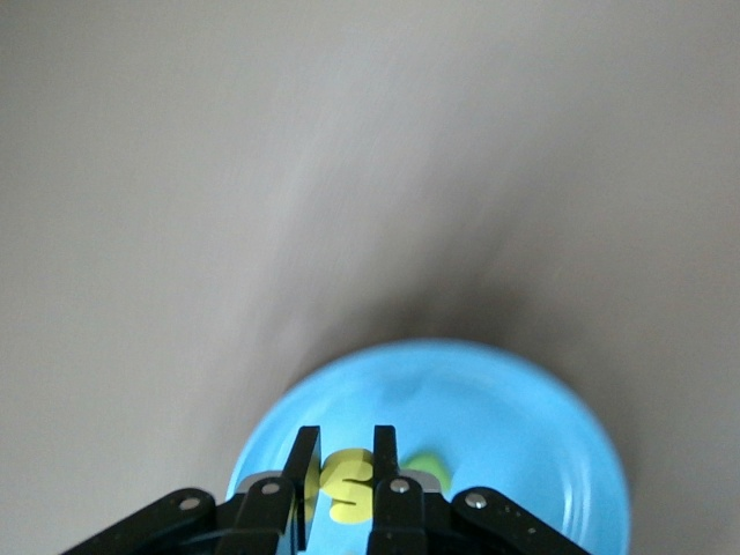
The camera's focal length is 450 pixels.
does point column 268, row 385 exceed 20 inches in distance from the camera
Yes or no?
no
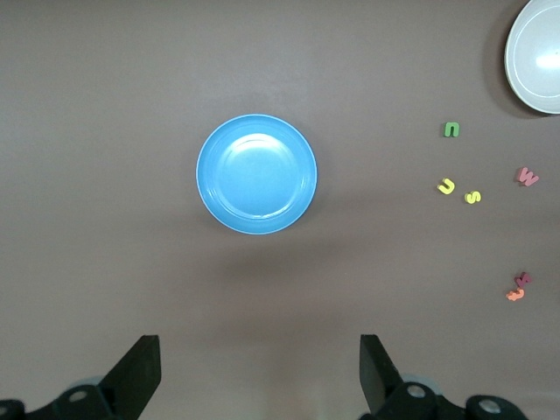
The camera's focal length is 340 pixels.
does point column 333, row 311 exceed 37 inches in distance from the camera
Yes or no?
no
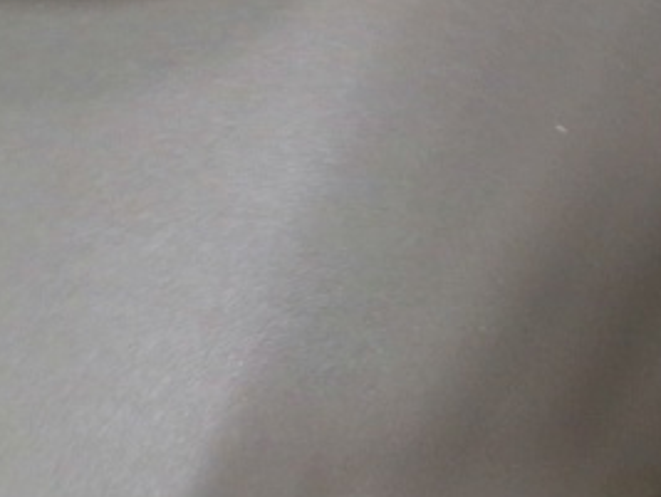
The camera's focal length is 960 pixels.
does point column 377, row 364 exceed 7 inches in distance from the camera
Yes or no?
yes
